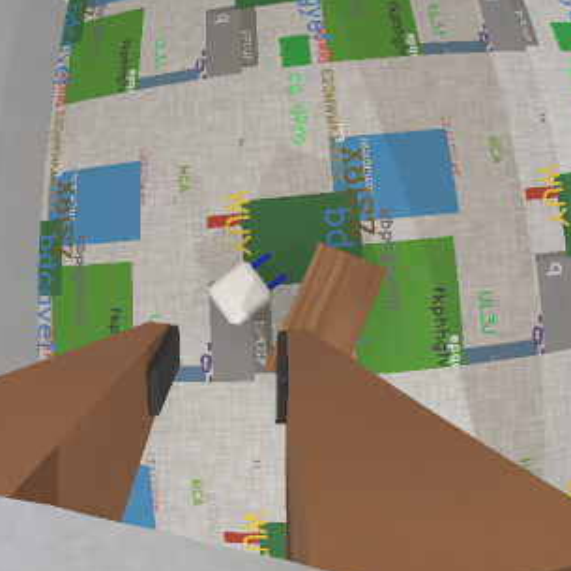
Prompt: Camera distance of the block located at x=334, y=298? [centimeters]
Response: 29.9 centimeters

Prompt: Does the spot at x=498, y=351 appear deeper in the image than the spot at x=214, y=29? Write 1 for yes and 0 for no.
Response: 0

Prompt: Report the point-to-point distance between the plug located at x=242, y=291 and the spot at x=253, y=369. [centimeters]
Response: 5.9 centimeters

